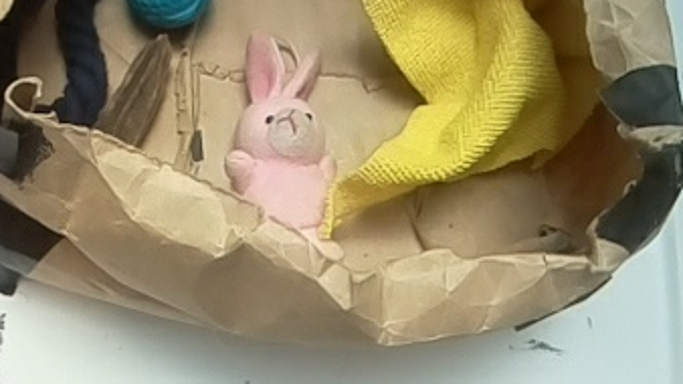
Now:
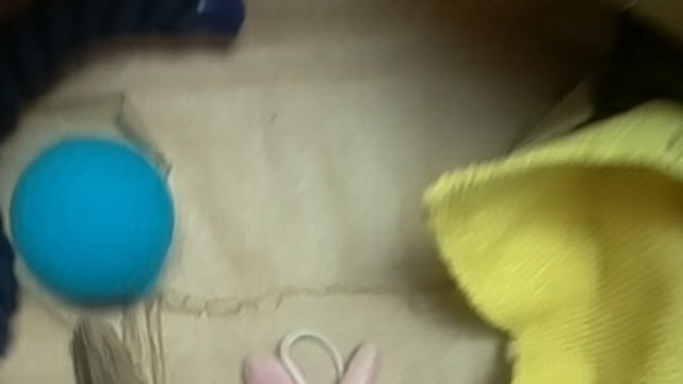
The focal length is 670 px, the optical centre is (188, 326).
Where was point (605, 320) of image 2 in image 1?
[476, 67]
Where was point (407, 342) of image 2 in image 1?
[360, 106]
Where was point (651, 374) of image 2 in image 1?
[491, 78]
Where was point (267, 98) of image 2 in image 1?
out of view
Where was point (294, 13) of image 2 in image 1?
out of view
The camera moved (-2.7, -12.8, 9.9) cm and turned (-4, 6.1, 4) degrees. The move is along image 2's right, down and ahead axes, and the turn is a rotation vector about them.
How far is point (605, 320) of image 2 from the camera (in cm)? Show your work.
Same point in image 1: (476, 67)
Lens distortion: too large to triangulate
Estimated depth ≈ 16.6 cm
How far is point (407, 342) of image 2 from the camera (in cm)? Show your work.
Same point in image 1: (360, 106)
Lens distortion: small
Corrected for the turn = (360, 106) rotated by (4, -6.1, -4) degrees = (272, 49)
Shift in y = 49 − 342 = -293 px
Pixels from centre = 49 − 326 = -277 px
Depth = (focal length × move down − pixels from centre × move ahead) ÷ shift = (670 × (-12.8) − (-277) × 9.9) ÷ (-293) = (-8576 − (-2742.3)) ÷ (-293) = -5833.7 ÷ (-293) = 19.9 cm
